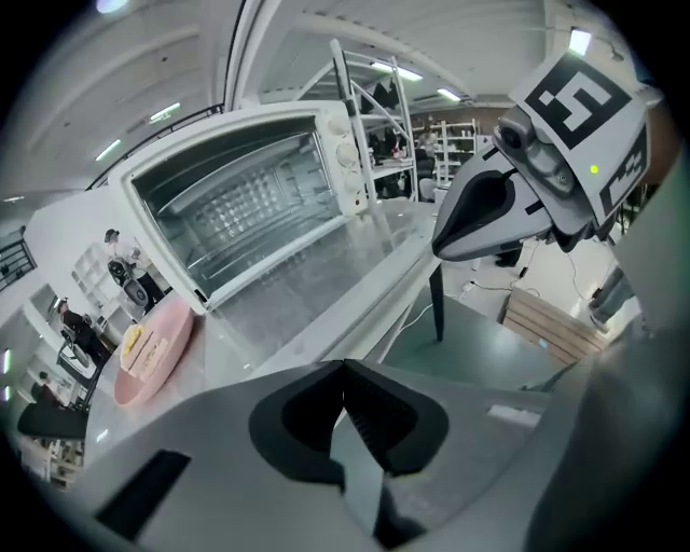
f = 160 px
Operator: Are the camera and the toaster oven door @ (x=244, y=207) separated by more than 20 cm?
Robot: yes
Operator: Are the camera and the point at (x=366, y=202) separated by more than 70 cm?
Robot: no
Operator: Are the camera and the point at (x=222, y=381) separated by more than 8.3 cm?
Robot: yes
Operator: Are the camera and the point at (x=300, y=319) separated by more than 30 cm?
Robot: no
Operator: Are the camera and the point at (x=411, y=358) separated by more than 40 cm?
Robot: yes
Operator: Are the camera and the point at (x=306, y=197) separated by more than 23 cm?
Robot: yes
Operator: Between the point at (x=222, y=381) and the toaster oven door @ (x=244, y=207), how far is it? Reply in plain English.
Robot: Taking depth into account, the toaster oven door @ (x=244, y=207) and the point at (x=222, y=381) are 42.7 cm apart.
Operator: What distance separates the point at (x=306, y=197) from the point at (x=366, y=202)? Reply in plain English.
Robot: The distance of the point at (x=306, y=197) from the point at (x=366, y=202) is about 16.4 cm.
